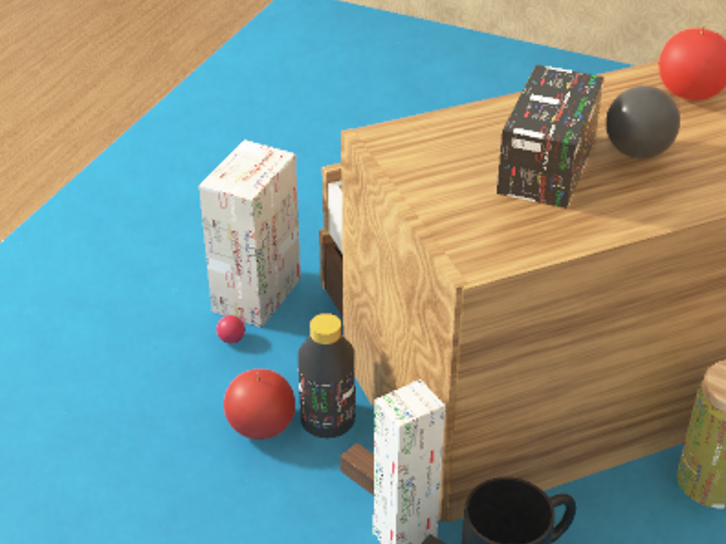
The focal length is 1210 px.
<question>What's the camera depth reading for the box at (549,136)?</question>
<answer>40.2 inches.</answer>
<question>what is distance between the ball at (642,121) and the box at (549,136)</question>
<answer>4.1 inches.</answer>
<question>How far back from the lens is the bottle at (327,380)?</question>
<answer>46.9 inches.</answer>
<question>distance from the point at (363,376) to the point at (710,478)?</question>
<answer>14.4 inches.</answer>
<question>What distance separates the point at (512,526) from the camera?</question>
<answer>44.2 inches.</answer>
